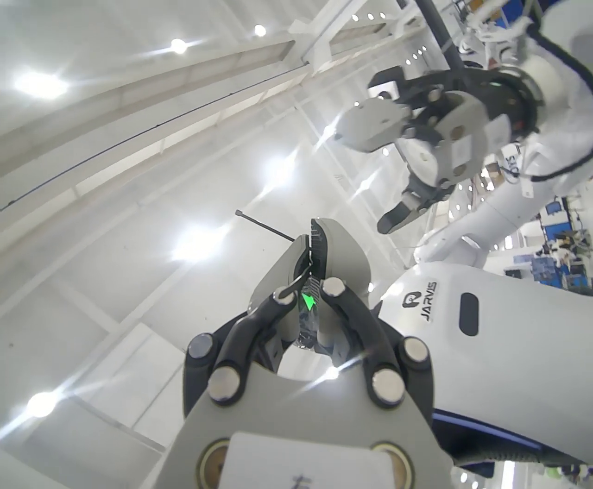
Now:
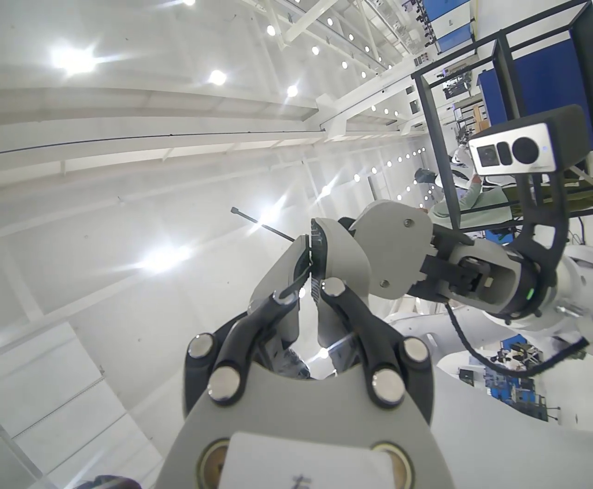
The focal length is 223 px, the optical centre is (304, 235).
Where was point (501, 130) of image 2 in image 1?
out of view
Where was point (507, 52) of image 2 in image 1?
out of view
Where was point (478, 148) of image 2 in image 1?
moved
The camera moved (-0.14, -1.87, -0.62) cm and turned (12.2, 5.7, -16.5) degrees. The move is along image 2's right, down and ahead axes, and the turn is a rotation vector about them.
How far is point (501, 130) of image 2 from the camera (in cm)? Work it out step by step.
Same point in image 1: out of view, so can't triangulate
Estimated depth: about 14.8 cm
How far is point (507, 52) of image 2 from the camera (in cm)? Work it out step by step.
Same point in image 1: out of view, so can't triangulate
Estimated depth: about 81.4 cm
